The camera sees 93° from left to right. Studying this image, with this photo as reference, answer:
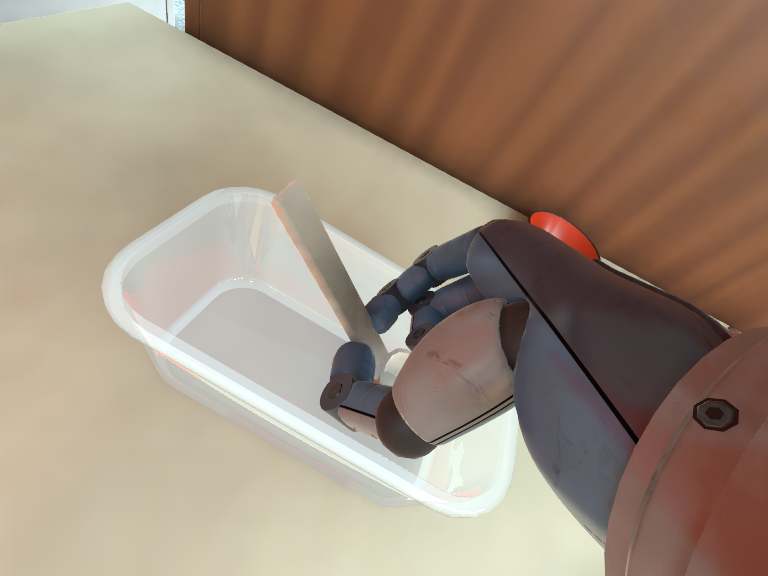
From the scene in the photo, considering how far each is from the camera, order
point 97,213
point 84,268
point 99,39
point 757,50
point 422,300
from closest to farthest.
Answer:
1. point 422,300
2. point 84,268
3. point 97,213
4. point 757,50
5. point 99,39

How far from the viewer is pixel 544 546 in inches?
7.17

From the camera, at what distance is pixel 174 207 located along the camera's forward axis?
0.222 meters

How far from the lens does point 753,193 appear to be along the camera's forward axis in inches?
13.01

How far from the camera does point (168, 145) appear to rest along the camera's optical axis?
0.252m

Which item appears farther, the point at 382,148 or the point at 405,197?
the point at 382,148

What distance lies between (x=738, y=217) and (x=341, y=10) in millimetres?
415

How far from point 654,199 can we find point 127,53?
0.490m

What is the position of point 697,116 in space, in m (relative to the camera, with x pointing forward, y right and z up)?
(0.303, 0.261, 0.143)

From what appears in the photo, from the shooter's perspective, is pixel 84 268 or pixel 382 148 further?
pixel 382 148

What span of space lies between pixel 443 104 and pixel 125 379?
1.092 ft

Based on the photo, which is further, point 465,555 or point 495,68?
point 495,68

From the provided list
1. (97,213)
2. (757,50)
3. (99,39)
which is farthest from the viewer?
(99,39)

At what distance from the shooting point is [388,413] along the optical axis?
0.309 ft

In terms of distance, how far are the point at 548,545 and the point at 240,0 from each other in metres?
0.472

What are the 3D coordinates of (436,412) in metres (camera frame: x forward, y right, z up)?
(0.084, 0.012, -0.029)

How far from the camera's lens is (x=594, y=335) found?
62 millimetres

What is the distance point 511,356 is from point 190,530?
0.452 ft

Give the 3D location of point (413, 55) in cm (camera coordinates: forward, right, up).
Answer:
(32.6, 2.6, 20.9)

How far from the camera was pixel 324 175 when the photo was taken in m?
0.299

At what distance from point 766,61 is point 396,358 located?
0.358 m

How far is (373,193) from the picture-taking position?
310mm

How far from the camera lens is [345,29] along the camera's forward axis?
327 mm
